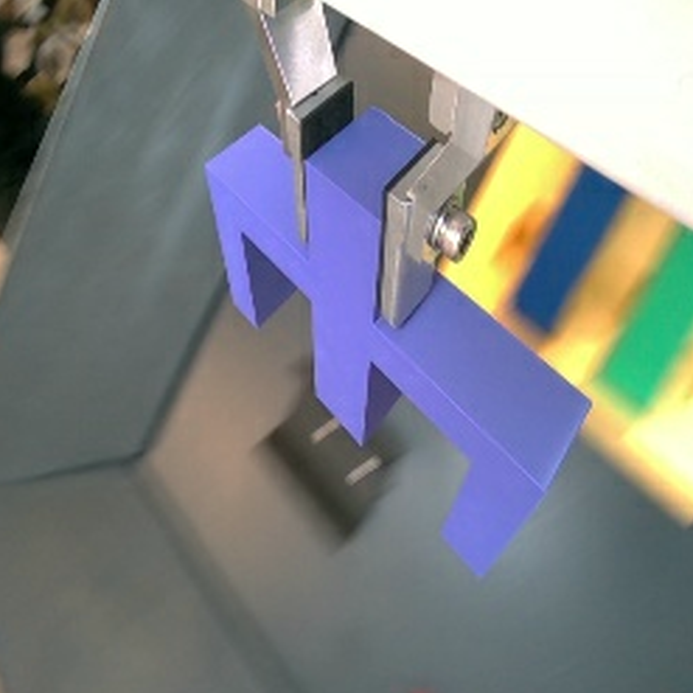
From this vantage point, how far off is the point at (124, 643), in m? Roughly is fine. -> 0.45 meters
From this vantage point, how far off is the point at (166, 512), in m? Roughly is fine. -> 0.54 meters
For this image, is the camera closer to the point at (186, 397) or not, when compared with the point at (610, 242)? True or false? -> false
